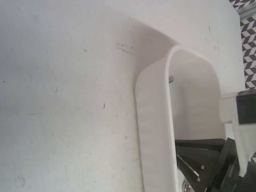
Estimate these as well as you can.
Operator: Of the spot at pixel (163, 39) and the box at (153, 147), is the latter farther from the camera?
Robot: no
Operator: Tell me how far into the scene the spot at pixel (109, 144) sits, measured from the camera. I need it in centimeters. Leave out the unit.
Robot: 19.8
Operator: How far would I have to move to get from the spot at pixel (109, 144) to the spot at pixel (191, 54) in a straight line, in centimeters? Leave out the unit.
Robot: 15.7
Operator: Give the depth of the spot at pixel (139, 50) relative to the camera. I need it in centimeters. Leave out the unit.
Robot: 25.3
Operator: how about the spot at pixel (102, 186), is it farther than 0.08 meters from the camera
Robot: yes
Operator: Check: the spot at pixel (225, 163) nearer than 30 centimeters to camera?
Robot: yes
